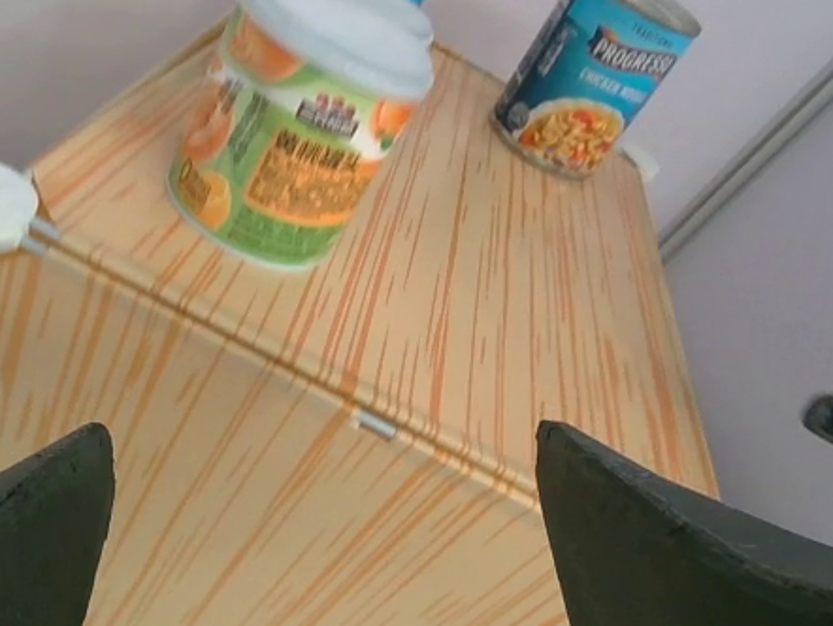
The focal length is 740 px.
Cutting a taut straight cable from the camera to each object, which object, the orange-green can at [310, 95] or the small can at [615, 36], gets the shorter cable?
the orange-green can
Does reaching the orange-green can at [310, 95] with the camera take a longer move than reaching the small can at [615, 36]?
no
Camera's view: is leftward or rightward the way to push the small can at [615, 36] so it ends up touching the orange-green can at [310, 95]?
leftward
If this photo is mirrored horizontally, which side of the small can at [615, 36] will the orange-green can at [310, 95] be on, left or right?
right
